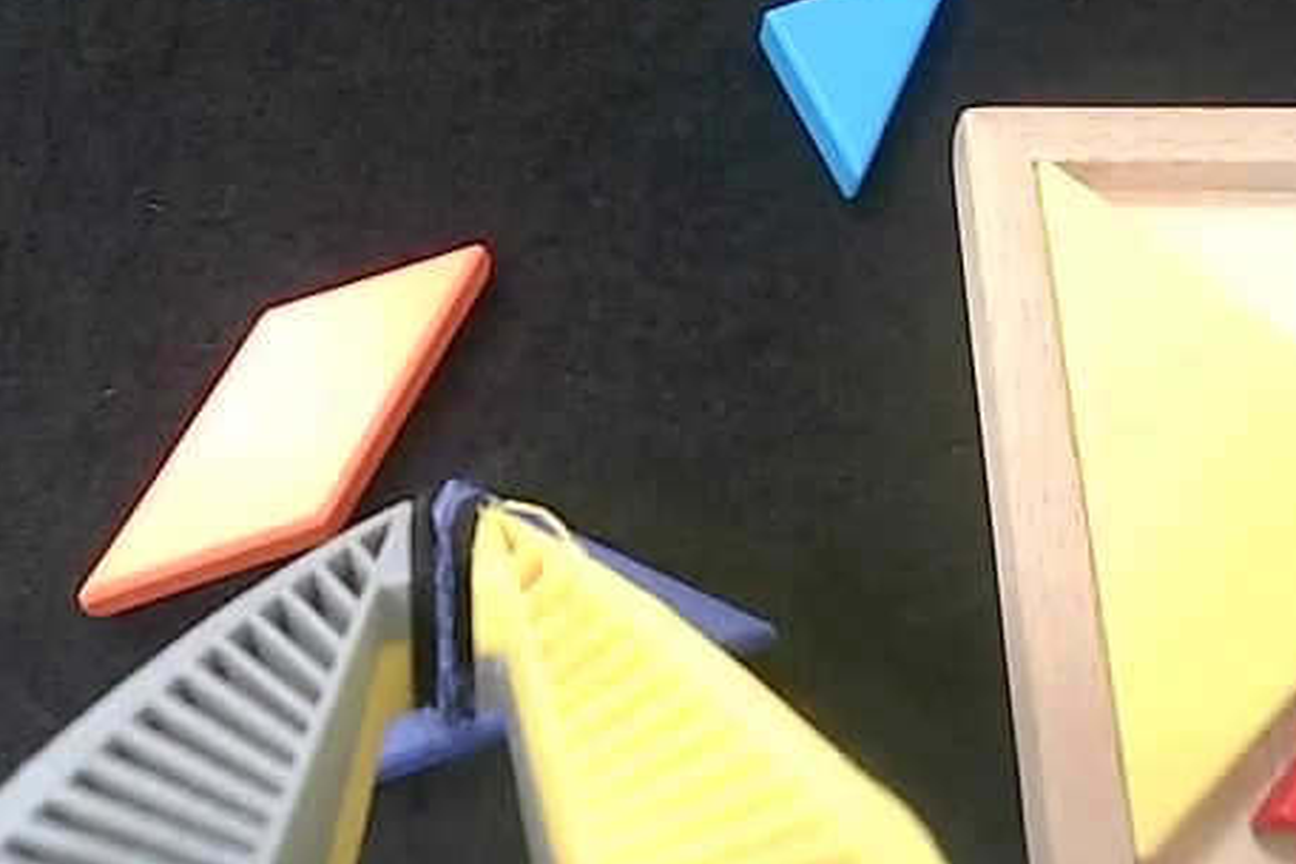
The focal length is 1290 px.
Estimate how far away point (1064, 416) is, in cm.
17.5
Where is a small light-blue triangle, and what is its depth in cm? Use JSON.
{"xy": [862, 55], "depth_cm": 20.4}
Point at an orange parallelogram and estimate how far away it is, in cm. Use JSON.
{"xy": [294, 424], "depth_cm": 18.6}
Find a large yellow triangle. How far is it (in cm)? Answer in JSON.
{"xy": [1217, 515], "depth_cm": 16.8}
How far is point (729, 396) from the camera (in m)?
0.186
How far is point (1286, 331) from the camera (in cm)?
18.0
